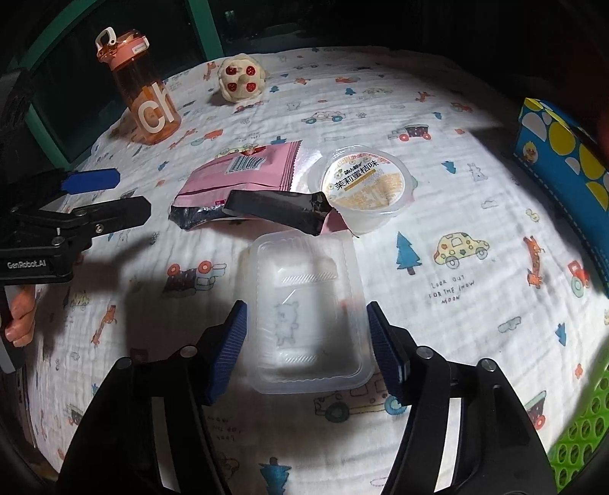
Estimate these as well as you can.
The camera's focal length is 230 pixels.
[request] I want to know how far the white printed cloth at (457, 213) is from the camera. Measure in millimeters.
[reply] 158
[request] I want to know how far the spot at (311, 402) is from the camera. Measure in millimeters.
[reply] 107
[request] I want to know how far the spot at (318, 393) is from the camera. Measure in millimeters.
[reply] 109
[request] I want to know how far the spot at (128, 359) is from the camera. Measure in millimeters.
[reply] 61
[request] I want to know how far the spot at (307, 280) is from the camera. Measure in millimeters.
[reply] 148
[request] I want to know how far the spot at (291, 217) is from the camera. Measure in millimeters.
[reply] 126
